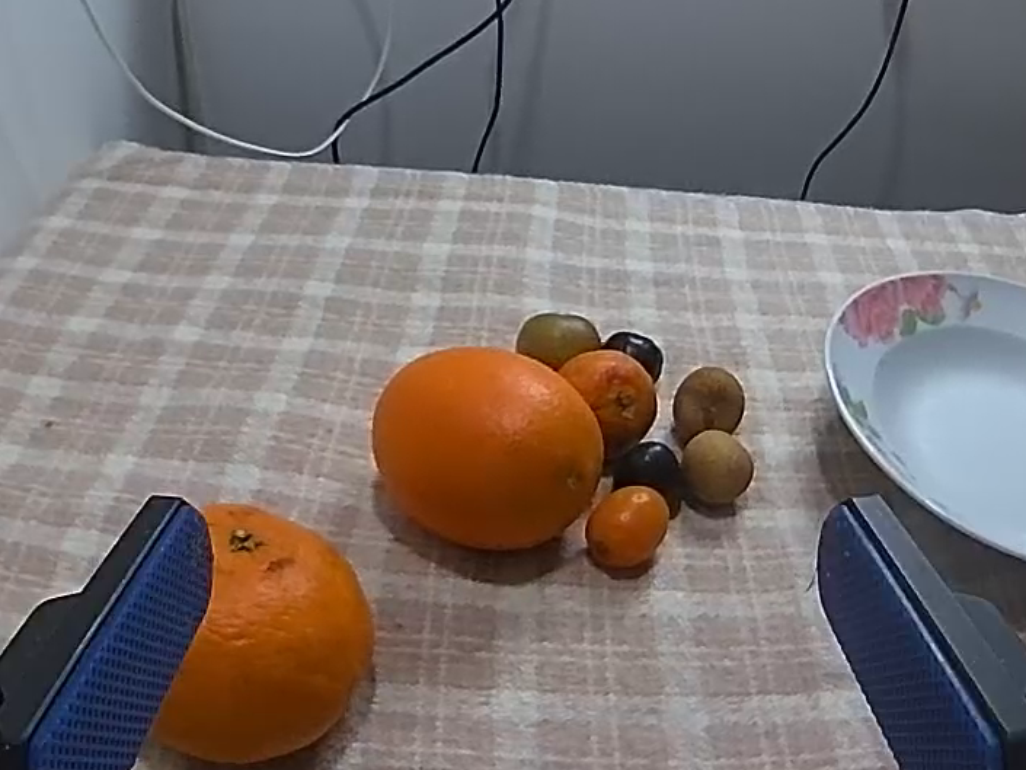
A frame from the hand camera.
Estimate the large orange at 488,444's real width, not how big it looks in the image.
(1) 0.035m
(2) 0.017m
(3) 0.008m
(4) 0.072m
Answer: 4
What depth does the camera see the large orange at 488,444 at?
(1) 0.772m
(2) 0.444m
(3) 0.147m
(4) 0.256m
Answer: 4
